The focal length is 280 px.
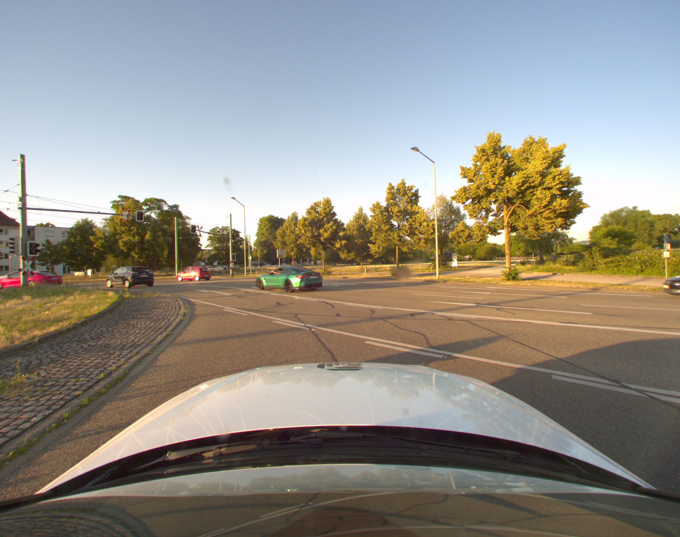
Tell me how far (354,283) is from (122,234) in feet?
126

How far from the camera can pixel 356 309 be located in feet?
29.4

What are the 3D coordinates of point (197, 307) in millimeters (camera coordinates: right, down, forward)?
(-5035, 1361, 9720)

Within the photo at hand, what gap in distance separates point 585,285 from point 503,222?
251 inches

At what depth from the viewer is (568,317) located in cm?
745

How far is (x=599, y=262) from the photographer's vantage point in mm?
24495

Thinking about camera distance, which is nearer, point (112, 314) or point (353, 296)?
point (112, 314)

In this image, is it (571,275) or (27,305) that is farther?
(571,275)

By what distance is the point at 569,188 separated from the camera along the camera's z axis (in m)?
17.8

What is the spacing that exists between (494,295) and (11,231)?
95.6 m

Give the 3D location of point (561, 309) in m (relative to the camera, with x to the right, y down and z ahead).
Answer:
(6.87, 1.25, 8.68)

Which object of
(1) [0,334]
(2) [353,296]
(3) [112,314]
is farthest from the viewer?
(2) [353,296]

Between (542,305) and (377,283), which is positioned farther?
(377,283)

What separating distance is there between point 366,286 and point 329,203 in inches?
713

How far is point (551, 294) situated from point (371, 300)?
8415 mm

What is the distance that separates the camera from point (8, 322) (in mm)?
6521

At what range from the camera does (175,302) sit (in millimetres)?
10932

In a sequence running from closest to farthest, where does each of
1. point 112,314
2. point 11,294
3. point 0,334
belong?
point 0,334 → point 112,314 → point 11,294

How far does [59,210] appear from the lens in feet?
62.3

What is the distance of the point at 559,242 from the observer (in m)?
43.2

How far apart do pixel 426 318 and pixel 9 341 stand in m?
8.59

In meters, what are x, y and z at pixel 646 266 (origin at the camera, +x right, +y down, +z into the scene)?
(23.15, -0.16, 21.10)

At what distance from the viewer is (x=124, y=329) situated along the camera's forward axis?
6.06 m
